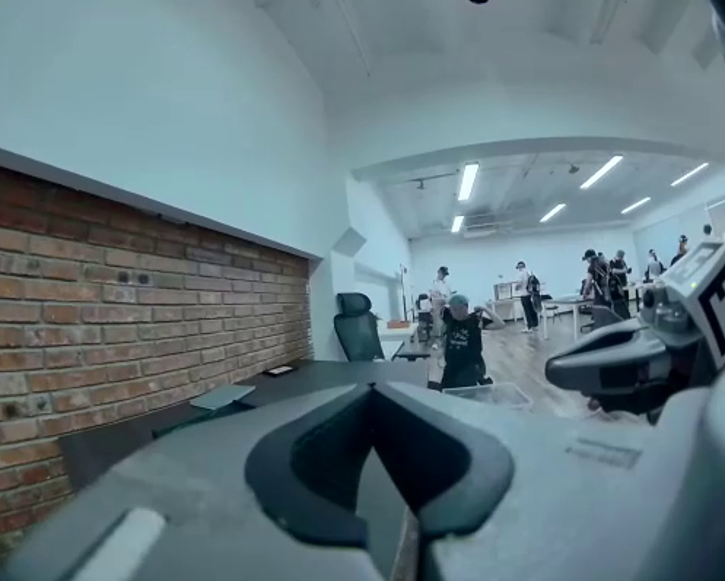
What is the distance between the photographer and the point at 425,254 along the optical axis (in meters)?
4.602

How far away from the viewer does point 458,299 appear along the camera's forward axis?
2000 mm

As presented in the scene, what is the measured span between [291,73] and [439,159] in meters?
1.267

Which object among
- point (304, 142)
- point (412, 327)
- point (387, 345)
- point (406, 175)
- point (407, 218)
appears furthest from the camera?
point (407, 218)

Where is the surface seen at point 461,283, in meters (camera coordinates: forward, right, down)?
(4.407, 2.087, -0.117)

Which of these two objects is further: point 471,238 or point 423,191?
point 471,238

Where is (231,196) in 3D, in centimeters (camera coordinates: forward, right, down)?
(75.9, -53.1, -37.1)

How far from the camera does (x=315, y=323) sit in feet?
4.911

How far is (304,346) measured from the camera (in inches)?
55.62

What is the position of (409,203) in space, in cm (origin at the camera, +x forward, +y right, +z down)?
(385.1, 87.5, -161.2)

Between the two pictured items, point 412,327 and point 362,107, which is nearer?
point 362,107

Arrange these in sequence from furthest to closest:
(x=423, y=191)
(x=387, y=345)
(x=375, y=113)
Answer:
(x=423, y=191) > (x=387, y=345) > (x=375, y=113)

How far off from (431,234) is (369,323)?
11.288 feet

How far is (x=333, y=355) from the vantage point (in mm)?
1458

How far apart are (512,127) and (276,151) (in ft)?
5.178

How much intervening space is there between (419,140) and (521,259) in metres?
4.098

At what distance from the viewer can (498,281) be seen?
420.8 cm

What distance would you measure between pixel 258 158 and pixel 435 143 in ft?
3.811

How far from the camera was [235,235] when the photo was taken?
0.869 meters

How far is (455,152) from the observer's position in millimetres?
1331

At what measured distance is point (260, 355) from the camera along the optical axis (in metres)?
1.042

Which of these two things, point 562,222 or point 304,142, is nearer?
point 304,142

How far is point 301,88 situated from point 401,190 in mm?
2413
